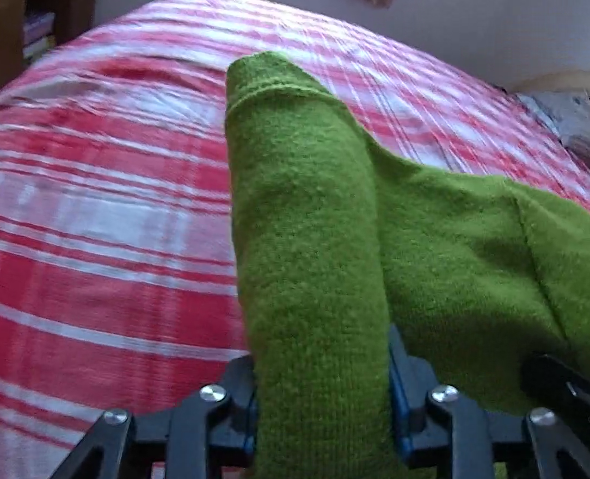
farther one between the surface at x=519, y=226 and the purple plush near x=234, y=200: not in this picture
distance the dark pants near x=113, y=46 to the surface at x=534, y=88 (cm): not in this picture
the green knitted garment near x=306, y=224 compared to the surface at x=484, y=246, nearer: green knitted garment near x=306, y=224
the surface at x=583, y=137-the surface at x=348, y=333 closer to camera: surface at x=348, y=333
